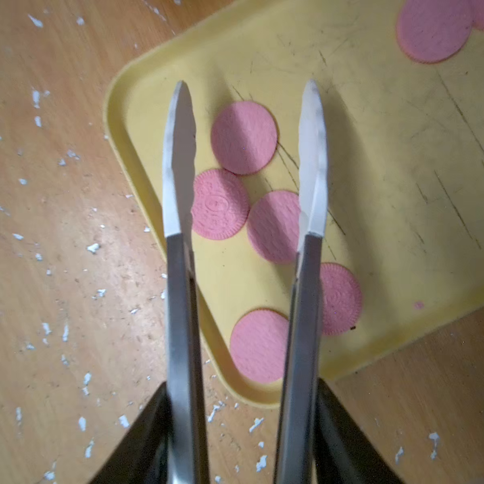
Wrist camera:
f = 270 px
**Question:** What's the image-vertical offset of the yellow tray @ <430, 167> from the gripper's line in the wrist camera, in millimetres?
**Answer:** up: 49 millimeters

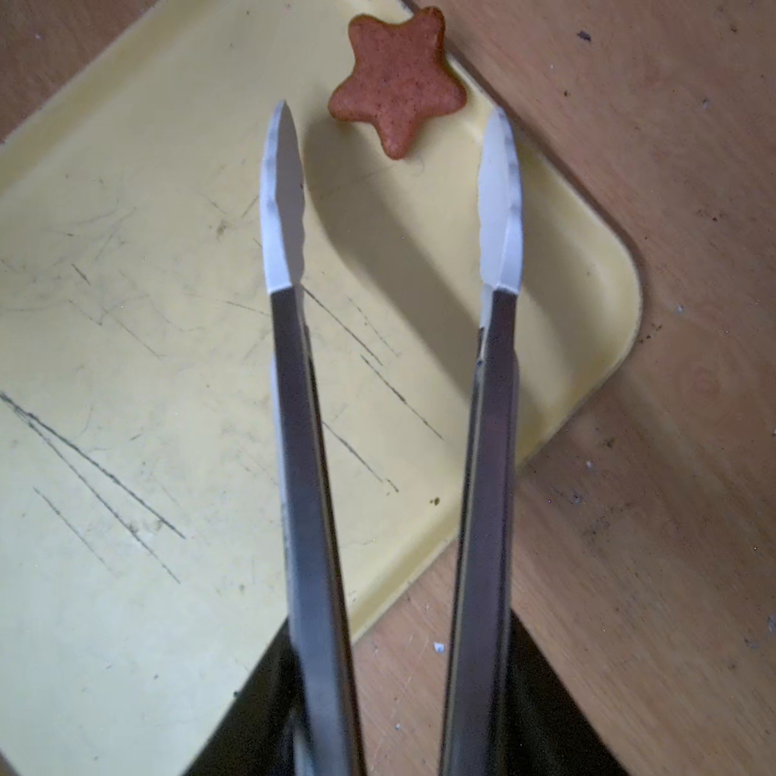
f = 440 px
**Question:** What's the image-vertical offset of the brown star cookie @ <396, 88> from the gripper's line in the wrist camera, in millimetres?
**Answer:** up: 108 millimeters

